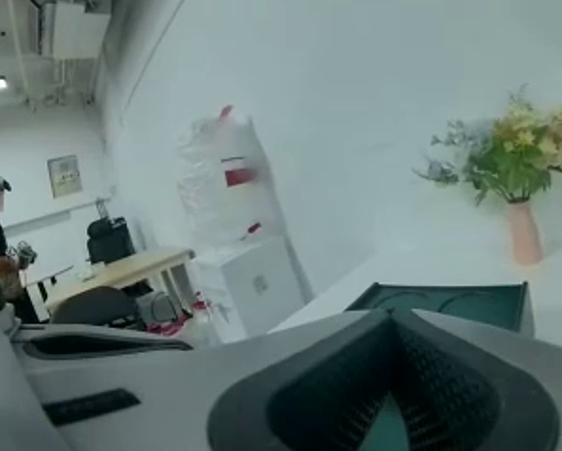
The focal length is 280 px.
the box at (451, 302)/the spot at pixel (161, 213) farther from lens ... The spot at pixel (161, 213).
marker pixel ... No marker in view.
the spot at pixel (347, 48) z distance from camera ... 26.5 inches.
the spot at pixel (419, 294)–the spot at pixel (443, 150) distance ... 11.9 inches.
